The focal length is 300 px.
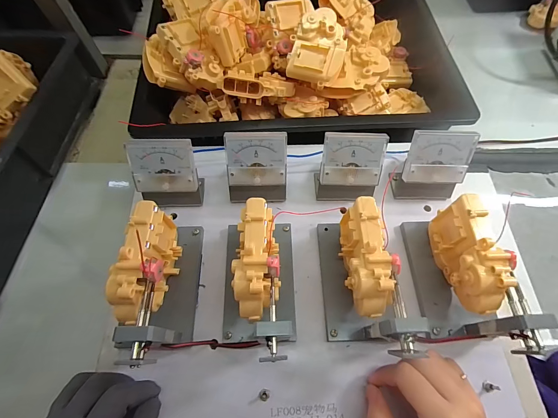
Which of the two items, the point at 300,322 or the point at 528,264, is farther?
the point at 528,264

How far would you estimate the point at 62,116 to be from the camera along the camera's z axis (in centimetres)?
43.1

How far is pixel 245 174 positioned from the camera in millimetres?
316

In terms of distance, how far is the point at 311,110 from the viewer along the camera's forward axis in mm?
411

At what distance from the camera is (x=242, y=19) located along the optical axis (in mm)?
411

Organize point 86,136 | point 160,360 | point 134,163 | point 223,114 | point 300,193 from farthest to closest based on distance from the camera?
point 86,136 > point 223,114 > point 300,193 > point 134,163 > point 160,360

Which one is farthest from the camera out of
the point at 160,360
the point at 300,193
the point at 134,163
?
the point at 300,193

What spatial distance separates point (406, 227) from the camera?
0.33m

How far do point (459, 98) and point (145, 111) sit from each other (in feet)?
1.43

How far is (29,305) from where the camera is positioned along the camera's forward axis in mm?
363

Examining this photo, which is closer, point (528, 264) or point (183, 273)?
point (183, 273)

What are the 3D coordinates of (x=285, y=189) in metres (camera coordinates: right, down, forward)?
(0.007, -0.023, 0.339)

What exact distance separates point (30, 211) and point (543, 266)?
2.225 feet

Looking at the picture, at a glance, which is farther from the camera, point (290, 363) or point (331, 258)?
point (331, 258)

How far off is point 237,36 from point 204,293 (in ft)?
1.13

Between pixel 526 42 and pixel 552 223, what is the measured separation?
0.41 m

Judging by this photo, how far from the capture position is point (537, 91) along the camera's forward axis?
54.9 cm

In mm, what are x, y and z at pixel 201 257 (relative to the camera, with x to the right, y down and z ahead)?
(-83, 52, 316)

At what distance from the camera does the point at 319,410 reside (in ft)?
0.85

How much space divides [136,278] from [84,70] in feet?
1.44

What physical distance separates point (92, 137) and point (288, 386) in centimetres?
48.2

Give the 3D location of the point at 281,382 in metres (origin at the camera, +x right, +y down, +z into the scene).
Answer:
(0.002, 0.157, 0.267)

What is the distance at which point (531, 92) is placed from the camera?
552 mm
